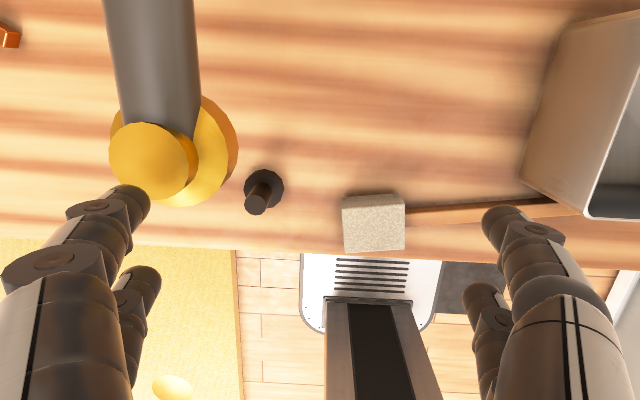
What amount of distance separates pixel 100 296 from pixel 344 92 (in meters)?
0.264

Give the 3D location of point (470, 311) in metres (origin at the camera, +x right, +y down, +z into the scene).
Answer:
(0.062, 0.046, 0.130)

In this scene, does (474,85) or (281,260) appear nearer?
(474,85)

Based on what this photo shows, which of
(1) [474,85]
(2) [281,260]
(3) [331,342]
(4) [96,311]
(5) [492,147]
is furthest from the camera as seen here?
(2) [281,260]

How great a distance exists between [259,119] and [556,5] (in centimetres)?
26.9

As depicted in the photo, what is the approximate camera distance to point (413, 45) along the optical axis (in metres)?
0.275

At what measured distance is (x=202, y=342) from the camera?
1.437 meters

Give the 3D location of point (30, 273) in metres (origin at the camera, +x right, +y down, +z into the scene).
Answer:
(-0.060, 0.015, 0.066)

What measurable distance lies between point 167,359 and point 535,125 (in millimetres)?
1704

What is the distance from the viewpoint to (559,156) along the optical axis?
0.258 meters

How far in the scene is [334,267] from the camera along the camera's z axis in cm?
100.4

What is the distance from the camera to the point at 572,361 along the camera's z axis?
0.168 feet

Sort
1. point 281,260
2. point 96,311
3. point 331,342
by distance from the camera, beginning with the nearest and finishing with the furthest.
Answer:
point 96,311 < point 331,342 < point 281,260

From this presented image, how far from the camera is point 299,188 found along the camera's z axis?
1.069 ft

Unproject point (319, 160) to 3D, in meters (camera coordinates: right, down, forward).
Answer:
(-0.001, -0.039, 0.315)

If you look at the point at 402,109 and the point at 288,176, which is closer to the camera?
the point at 402,109

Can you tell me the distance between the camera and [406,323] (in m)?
0.956

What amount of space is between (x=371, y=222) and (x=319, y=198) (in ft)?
0.198

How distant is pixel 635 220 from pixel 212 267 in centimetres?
127.6

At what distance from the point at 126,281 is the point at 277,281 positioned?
1246mm

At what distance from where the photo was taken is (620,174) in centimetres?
31.0

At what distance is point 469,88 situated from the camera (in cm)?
28.7
